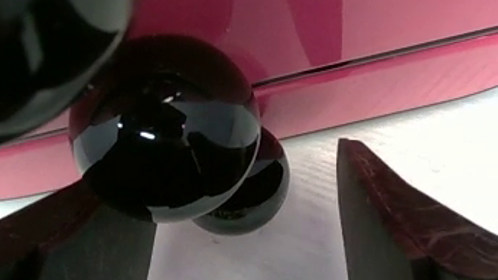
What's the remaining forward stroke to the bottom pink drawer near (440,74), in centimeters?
1.3

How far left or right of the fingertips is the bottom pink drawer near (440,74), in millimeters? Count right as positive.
49

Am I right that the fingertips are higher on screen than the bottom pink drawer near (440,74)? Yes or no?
no

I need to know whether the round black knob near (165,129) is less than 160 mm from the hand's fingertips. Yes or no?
yes

